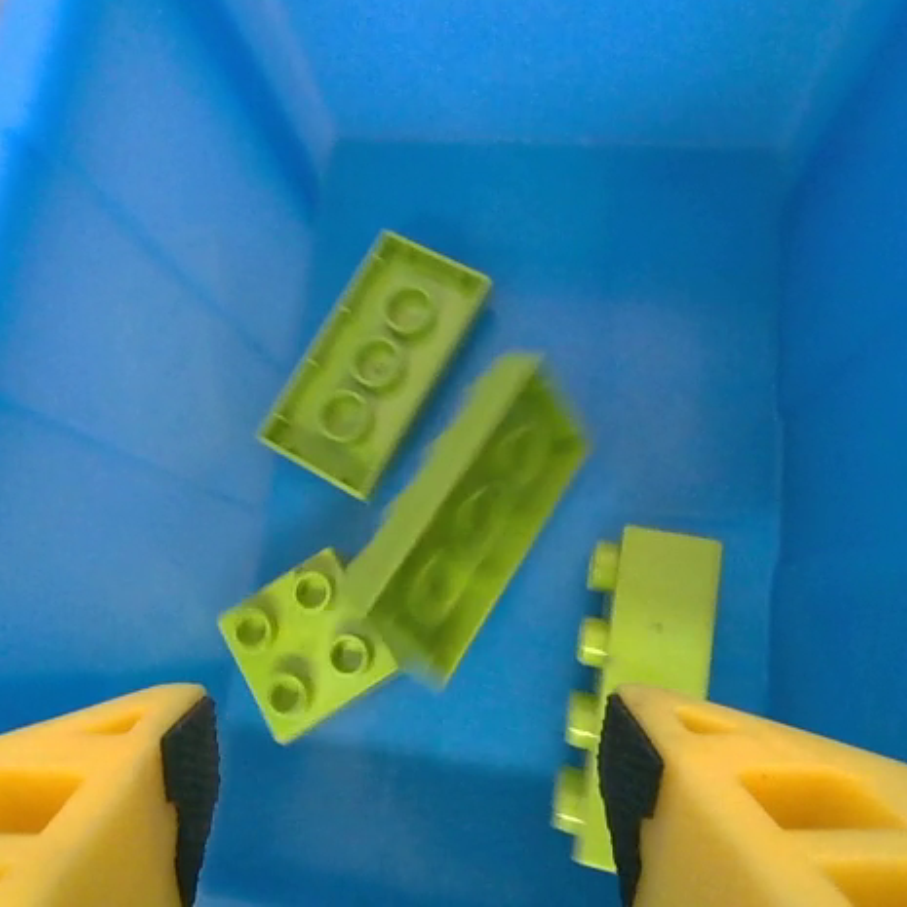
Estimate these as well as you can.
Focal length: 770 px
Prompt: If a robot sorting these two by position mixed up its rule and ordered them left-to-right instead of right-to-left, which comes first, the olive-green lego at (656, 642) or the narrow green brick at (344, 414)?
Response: the narrow green brick

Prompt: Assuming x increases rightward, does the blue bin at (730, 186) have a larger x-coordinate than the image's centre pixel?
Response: yes

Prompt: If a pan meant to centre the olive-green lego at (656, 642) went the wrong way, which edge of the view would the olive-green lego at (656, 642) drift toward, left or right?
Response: right

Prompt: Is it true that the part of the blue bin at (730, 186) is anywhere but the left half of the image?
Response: yes

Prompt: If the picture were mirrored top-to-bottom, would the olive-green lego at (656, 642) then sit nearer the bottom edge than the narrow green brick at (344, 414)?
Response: no

